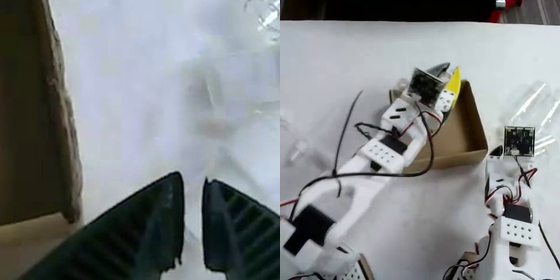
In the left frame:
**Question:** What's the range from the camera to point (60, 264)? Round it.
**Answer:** 11 cm

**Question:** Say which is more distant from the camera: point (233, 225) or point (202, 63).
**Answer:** point (202, 63)

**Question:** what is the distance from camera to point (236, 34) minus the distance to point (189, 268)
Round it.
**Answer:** 3 cm

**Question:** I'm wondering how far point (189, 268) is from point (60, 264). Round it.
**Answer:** 10 cm

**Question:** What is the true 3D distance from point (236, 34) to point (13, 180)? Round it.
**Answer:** 10 cm

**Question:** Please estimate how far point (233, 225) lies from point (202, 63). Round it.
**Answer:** 12 cm

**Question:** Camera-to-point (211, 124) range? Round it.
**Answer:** 21 cm

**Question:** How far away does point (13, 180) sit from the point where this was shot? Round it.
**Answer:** 21 cm

